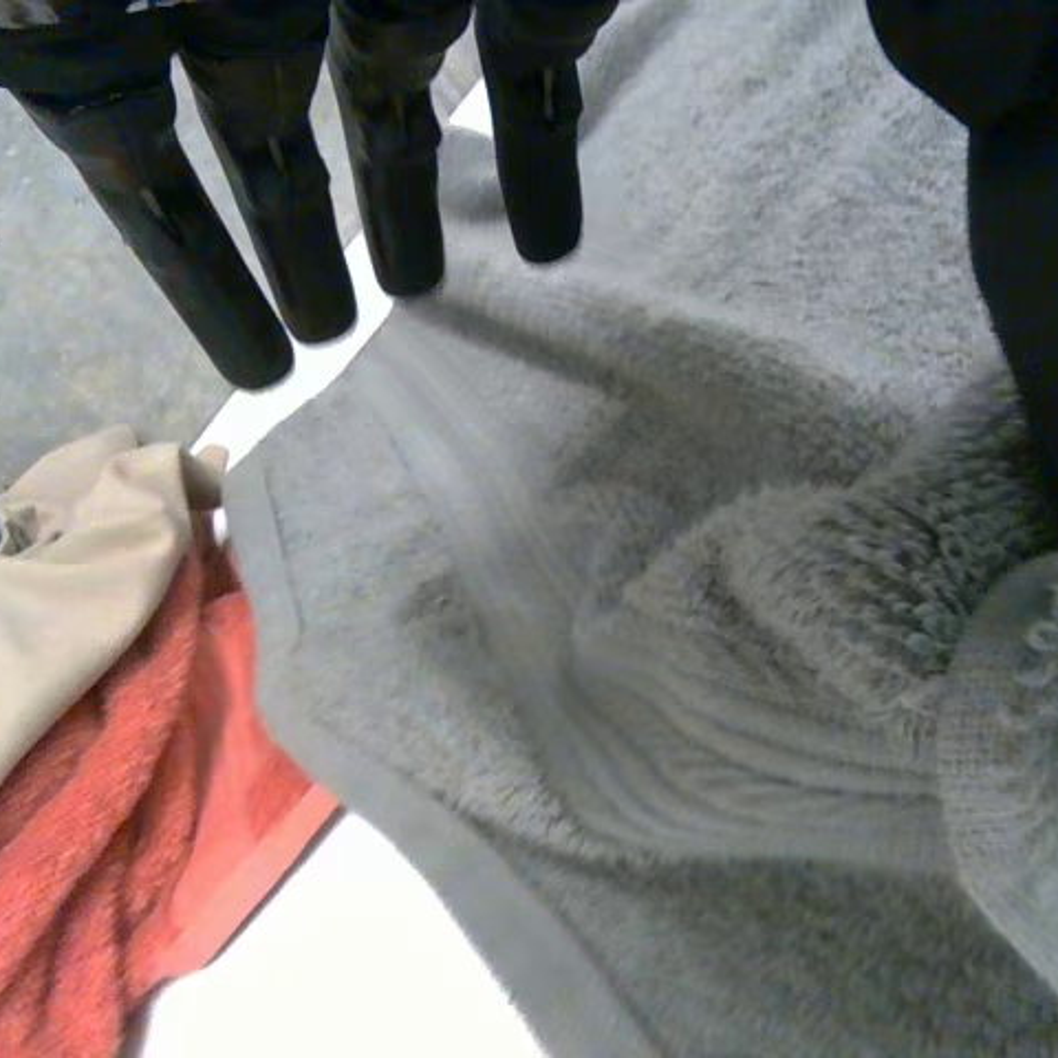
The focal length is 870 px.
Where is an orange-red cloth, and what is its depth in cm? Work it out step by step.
Position in the image: (144, 827)
Edges: (11, 773), (222, 943)
Apparent size = sqrt((222 - 11)^2 + (943 - 773)^2) = 271 px
Real size ≈ 7.2 cm
Distance from the camera = focal length * real size / apparent size = 870 * 7.2 / 271 = 23.1 cm
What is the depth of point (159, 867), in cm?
23.7
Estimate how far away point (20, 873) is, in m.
0.212
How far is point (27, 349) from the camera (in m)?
0.484
